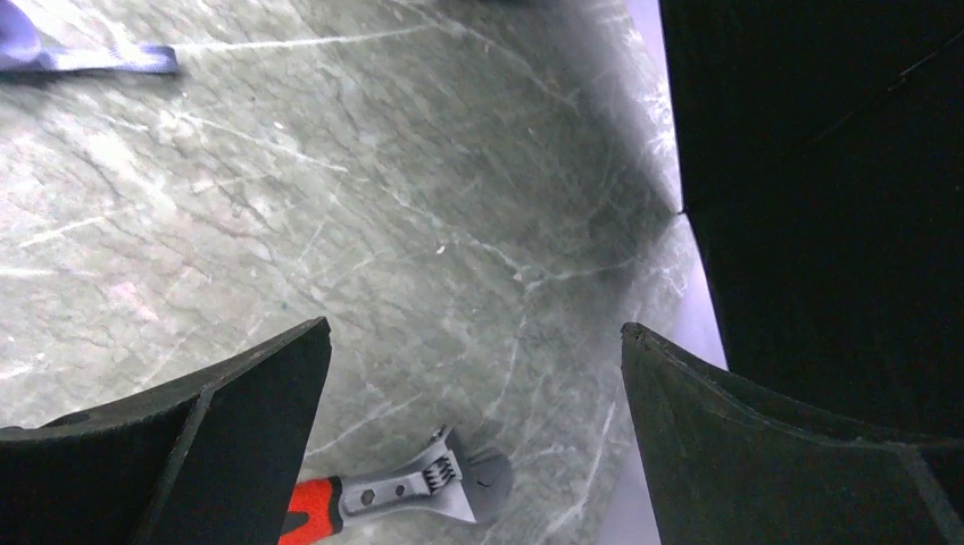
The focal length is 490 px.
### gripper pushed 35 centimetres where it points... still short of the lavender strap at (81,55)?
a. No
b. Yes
a. No

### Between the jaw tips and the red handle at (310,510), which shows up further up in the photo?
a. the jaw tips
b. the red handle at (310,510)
a. the jaw tips

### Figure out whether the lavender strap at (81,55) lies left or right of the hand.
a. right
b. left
b. left

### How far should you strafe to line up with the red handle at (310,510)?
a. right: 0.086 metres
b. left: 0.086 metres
b. left: 0.086 metres

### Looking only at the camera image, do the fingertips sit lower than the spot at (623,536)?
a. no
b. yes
a. no

